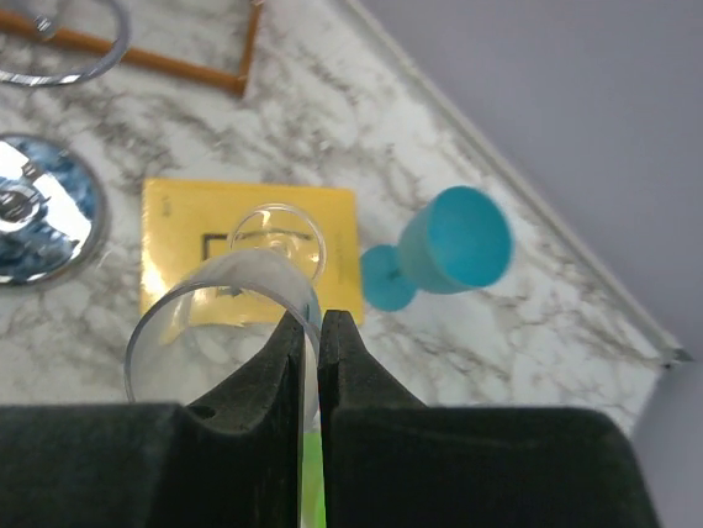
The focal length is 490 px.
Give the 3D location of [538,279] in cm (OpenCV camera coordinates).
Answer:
(23.3, 1.9, 61.1)

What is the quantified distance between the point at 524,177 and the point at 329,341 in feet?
1.941

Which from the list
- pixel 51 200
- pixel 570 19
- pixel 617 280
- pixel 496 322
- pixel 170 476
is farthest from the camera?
pixel 617 280

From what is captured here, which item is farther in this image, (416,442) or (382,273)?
(382,273)

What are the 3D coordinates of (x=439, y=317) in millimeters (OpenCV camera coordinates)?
(99, 60, 552)

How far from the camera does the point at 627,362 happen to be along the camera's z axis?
2.062ft

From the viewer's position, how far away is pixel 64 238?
1.396 ft

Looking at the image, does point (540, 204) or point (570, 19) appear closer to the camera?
point (570, 19)

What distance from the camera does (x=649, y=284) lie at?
24.96 inches

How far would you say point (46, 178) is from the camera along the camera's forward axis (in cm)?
43.1

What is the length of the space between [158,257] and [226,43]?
0.260 metres

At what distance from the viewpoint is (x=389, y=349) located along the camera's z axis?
522 millimetres

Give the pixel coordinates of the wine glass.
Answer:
(191, 331)

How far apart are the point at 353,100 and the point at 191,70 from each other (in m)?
0.189

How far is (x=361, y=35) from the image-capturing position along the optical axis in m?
0.608

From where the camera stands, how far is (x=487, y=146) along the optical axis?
0.633 meters

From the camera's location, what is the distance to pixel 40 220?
1.377ft

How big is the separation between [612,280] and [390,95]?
0.382 m
